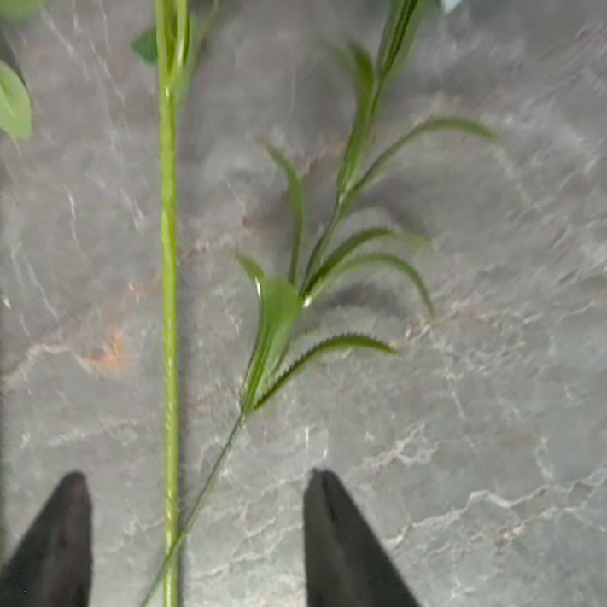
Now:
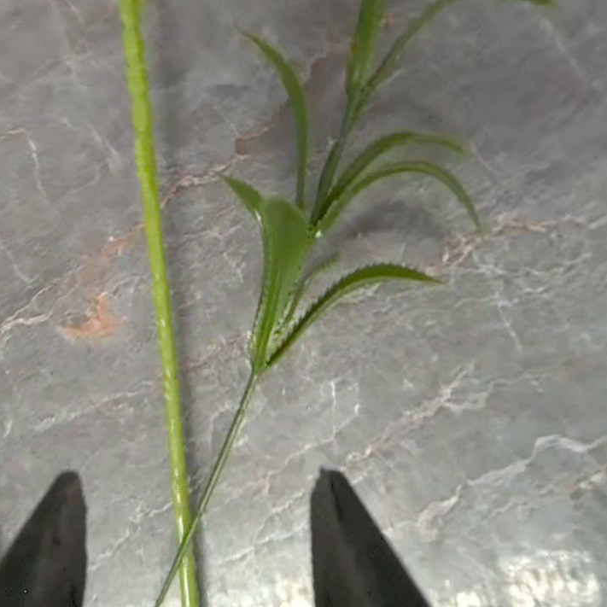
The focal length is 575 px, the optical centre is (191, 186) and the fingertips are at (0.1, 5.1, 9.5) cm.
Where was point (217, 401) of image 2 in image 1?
[208, 434]
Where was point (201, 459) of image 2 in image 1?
[190, 483]
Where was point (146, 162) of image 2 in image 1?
[168, 228]
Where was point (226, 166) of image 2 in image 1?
[233, 237]
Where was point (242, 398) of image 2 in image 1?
[230, 434]
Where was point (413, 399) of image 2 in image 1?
[372, 449]
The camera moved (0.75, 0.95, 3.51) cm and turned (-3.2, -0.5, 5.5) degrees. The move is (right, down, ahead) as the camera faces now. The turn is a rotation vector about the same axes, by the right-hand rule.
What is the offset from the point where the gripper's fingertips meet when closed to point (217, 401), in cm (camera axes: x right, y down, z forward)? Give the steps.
Same point in image 1: (208, 434)
Lens distortion: small
Corrected for the turn = (208, 434) rotated by (3.2, 0.5, -5.5) degrees = (234, 394)
Disparity in x = 234 - 217 = 17 px
Pixels from centre = 234 - 191 = 43 px
Depth = (focal length * move right - pixels from centre * move ahead) / disparity = (575 * 0.75 - 43 * 3.51) / 17 = (431.25 - 150.93) / 17 = 280.32 / 17 = 16.5 cm
Right of the camera: about 0.7 cm
Down from the camera: about 5.8 cm
Offset = (right, down, depth) - fingertips = (0.7, 5.8, 16.5) - (0.1, 5.1, 9.5) = (0.6, 0.7, 7.0) cm
Would the fingertips close on that exact spot? no
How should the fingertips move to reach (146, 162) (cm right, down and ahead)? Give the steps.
Same point in image 1: (168, 228)
Lens distortion: small, but non-square pixels can throw off triangulation
Estimated depth: about 17.0 cm
Right of the camera = (x - centre x) * depth / focal length = (146 - 191) * 17.0 / 575 = -1.3 cm
Down from the camera = (y - centre y) * depth / focal length = (162 - 186) * 17.0 / 575 = -0.7 cm
Offset = (right, down, depth) - fingertips = (-1.3, -0.7, 17.0) - (0.1, 5.1, 9.5) = (-1.4, -5.8, 7.5) cm
Would the fingertips close on that exact spot? no
